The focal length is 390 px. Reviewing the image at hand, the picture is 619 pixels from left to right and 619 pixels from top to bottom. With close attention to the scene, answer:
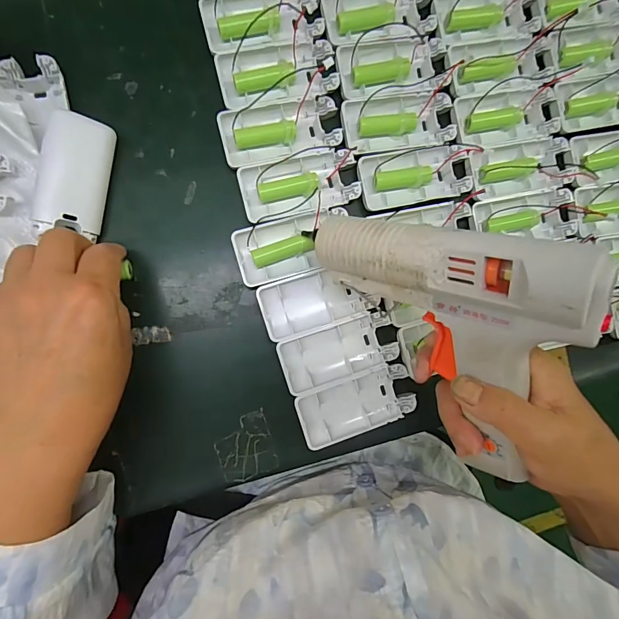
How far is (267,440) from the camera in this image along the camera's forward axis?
1.044 feet

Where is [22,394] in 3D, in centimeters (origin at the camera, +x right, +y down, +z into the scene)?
(-15.1, 4.5, 20.7)

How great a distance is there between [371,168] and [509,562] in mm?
287

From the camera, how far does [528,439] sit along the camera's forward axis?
216mm

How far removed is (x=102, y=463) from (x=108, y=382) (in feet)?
0.343

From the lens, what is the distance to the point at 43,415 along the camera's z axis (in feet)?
0.671

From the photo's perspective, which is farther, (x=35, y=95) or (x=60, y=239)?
(x=35, y=95)

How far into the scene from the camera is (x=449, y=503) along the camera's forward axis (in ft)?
0.809

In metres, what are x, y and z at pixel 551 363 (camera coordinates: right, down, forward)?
(0.146, 0.032, 0.236)

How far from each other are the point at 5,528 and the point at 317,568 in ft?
0.525

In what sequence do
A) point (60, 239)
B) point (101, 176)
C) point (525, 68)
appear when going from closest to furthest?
point (60, 239), point (101, 176), point (525, 68)

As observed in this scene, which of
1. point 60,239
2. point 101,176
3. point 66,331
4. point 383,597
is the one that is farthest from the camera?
point 101,176

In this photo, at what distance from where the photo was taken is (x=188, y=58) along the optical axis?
1.025 feet

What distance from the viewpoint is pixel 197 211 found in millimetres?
314

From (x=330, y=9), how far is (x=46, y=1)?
0.719 feet

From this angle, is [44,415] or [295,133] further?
[295,133]

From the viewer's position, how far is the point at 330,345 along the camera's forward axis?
0.325 metres

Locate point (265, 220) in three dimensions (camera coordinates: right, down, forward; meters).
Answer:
(-0.034, -0.069, 0.306)

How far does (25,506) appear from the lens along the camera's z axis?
0.197 meters

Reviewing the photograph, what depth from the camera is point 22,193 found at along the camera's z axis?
286 mm

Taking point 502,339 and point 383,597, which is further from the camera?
point 502,339

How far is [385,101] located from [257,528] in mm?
329

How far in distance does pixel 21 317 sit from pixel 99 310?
0.038 meters
